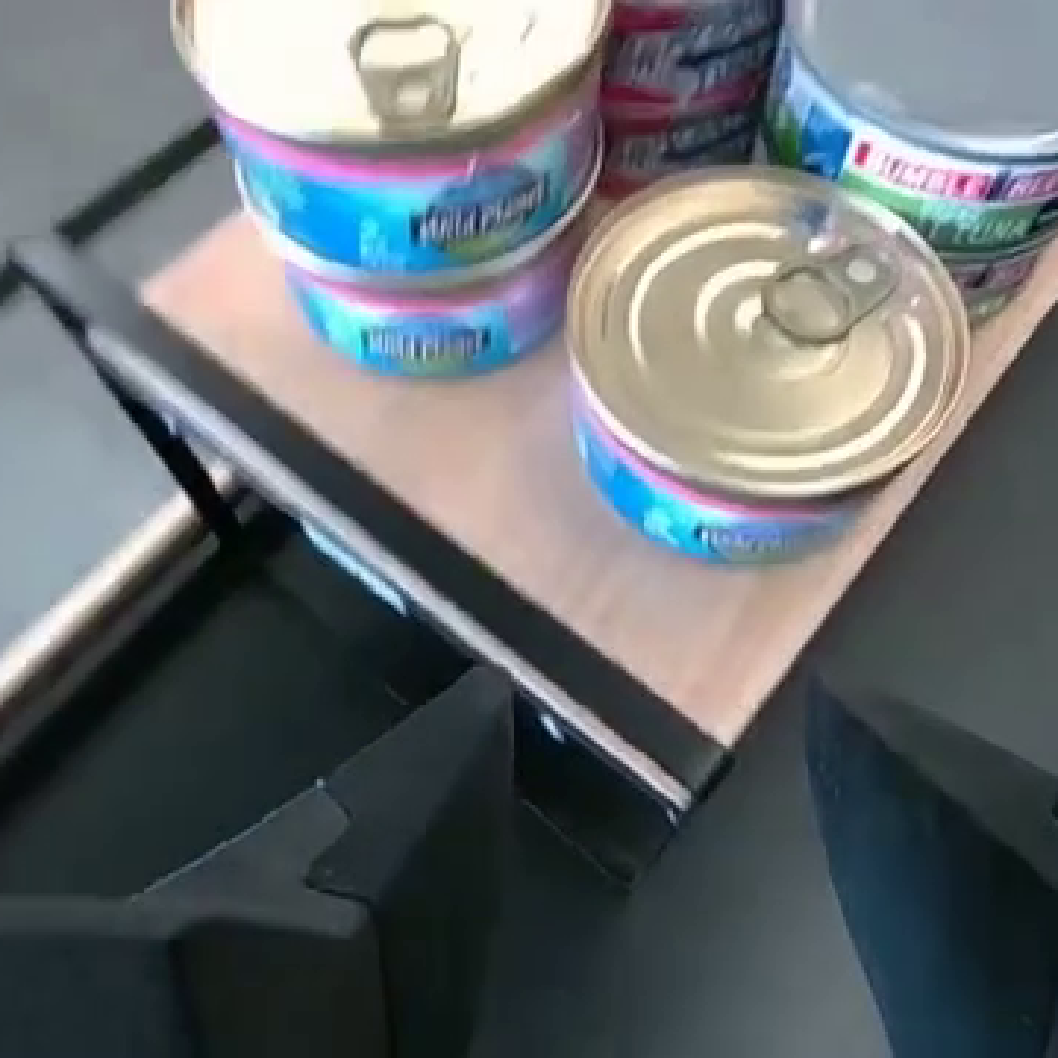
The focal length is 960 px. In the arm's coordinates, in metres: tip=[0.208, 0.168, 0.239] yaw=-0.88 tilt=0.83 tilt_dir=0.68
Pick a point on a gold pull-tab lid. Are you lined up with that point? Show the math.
Gold pull-tab lid: pixel (407, 48)
Going straight down, the gripper lands at: (603, 927)
Error right in the picture ≈ -0.042 m
Error up in the picture ≈ 0.133 m
Picture right, in the arm's axes = (cos(yaw), sin(yaw)) = (cos(-0.88), sin(-0.88)) = (0.637, -0.771)
Picture up, in the arm's axes = (-sin(yaw), cos(yaw)) = (0.771, 0.637)
Move = error right × picture right + error up × picture up = -0.042 × (0.637, -0.771) + 0.133 × (0.771, 0.637) = (0.076, 0.117) m
Goal = tip + move = (0.208, 0.168) + (0.076, 0.117) = (0.284, 0.285) m
Distance to move = √(0.076² + 0.117²) = 0.140 m
Lined up (within 0.02 m)? 0.140 ≥ 0.02, so no
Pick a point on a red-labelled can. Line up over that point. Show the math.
Red-labelled can: pixel (662, 48)
Going straight down, the gripper lands at: (603, 927)
Error right in the picture ≈ 0.012 m
Error up in the picture ≈ 0.176 m
Picture right, in the arm's axes = (cos(yaw), sin(yaw)) = (cos(-0.88), sin(-0.88)) = (0.637, -0.771)
Picture up, in the arm's axes = (-sin(yaw), cos(yaw)) = (0.771, 0.637)
Move = error right × picture right + error up × picture up = 0.012 × (0.637, -0.771) + 0.176 × (0.771, 0.637) = (0.143, 0.103) m
Goal = tip + move = (0.208, 0.168) + (0.143, 0.103) = (0.351, 0.271) m
Distance to move = √(0.143² + 0.103²) = 0.176 m
Lined up before the move (within 0.02 m)? 0.176 ≥ 0.02, so no
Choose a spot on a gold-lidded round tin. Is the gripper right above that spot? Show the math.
Gold-lidded round tin: pixel (765, 310)
Going straight down, the gripper lands at: (603, 927)
Error right in the picture ≈ 0.029 m
Error up in the picture ≈ 0.097 m
Picture right, in the arm's axes = (cos(yaw), sin(yaw)) = (cos(-0.88), sin(-0.88)) = (0.637, -0.771)
Picture up, in the arm's axes = (-sin(yaw), cos(yaw)) = (0.771, 0.637)
Move = error right × picture right + error up × picture up = 0.029 × (0.637, -0.771) + 0.097 × (0.771, 0.637) = (0.093, 0.039) m
Goal = tip + move = (0.208, 0.168) + (0.093, 0.039) = (0.301, 0.207) m
Distance to move = √(0.093² + 0.039²) = 0.101 m
Lined up (within 0.02 m)? 0.101 ≥ 0.02, so no
